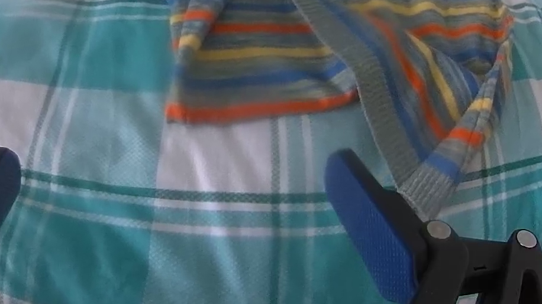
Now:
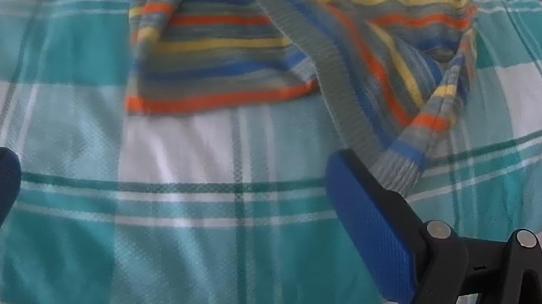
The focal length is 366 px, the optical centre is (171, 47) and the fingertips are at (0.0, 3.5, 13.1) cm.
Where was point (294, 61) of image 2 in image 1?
[335, 71]
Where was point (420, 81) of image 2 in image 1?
[457, 93]
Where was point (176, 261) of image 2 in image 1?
[210, 269]
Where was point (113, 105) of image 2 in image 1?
[153, 111]
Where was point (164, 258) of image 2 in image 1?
[198, 265]
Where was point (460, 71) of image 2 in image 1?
[496, 84]
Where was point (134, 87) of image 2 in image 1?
[175, 94]
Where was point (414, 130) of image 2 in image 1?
[450, 144]
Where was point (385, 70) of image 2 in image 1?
[423, 82]
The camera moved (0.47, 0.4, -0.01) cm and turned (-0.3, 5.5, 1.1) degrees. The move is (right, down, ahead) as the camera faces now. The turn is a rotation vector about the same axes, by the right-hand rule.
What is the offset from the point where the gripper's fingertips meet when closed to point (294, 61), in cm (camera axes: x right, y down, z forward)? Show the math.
Match in image 1: (335, 71)
Lens distortion: too large to triangulate
Depth ~ 25.5 cm
Right of the camera ~ 9.0 cm
Down from the camera ~ 1.0 cm
Offset = (right, down, depth) - fingertips = (9.0, 1.0, 25.5) - (0.0, 3.5, 13.1) = (9.0, -2.5, 12.4) cm
Is that point where the fingertips would close? no
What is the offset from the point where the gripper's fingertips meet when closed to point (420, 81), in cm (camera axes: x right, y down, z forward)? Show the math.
Match in image 1: (457, 93)
Lens distortion: too large to triangulate
Depth ~ 23.3 cm
Right of the camera ~ 19.1 cm
Down from the camera ~ 2.6 cm
Offset = (right, down, depth) - fingertips = (19.1, 2.6, 23.3) - (0.0, 3.5, 13.1) = (19.1, -0.9, 10.2) cm
Is that point where the fingertips would close? no
